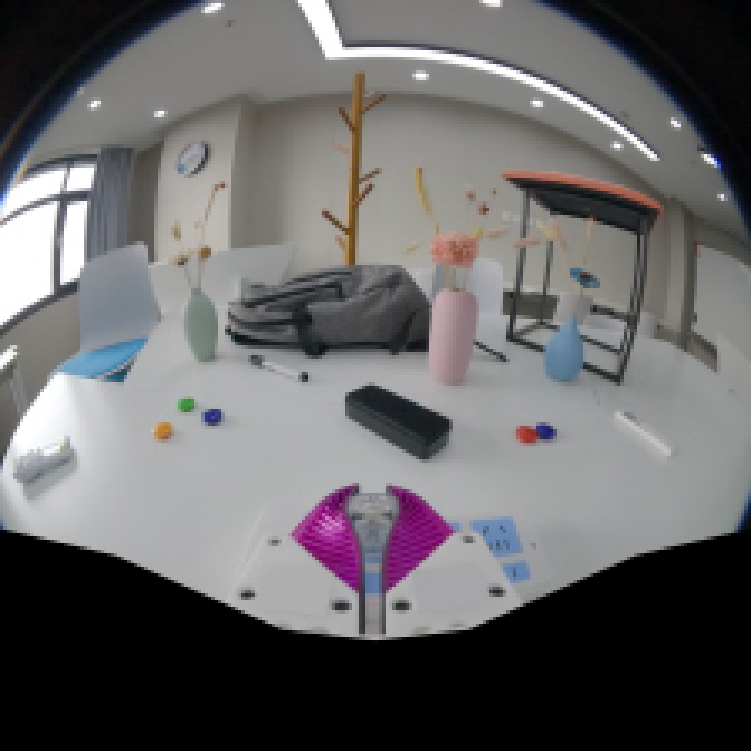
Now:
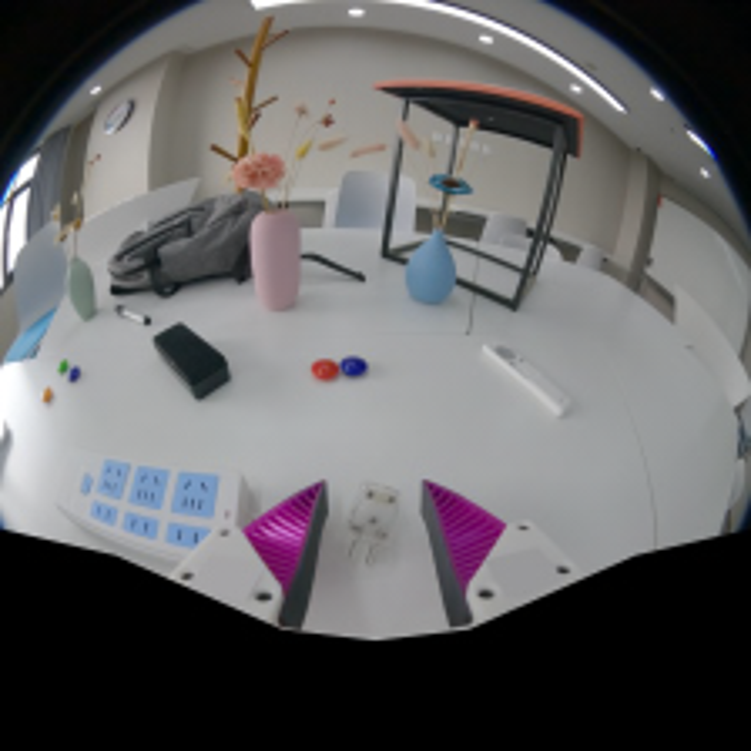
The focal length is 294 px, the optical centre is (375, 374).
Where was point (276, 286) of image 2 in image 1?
[456, 360]
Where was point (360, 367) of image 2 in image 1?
[549, 432]
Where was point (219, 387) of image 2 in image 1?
[442, 448]
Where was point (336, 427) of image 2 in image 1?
[555, 477]
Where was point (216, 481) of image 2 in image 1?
[511, 523]
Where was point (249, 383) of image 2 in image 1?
[467, 446]
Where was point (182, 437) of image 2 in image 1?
[423, 494]
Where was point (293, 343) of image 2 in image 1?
[484, 413]
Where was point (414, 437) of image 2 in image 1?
[602, 479]
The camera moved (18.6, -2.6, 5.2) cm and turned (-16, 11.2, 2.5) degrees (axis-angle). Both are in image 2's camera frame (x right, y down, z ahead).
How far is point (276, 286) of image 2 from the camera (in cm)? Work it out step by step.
In image 1: (456, 360)
Lens distortion: too large to triangulate
Depth ≈ 41.2 cm
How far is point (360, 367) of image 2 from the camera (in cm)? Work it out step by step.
In image 1: (549, 432)
Lens distortion: too large to triangulate
Depth ≈ 33.5 cm
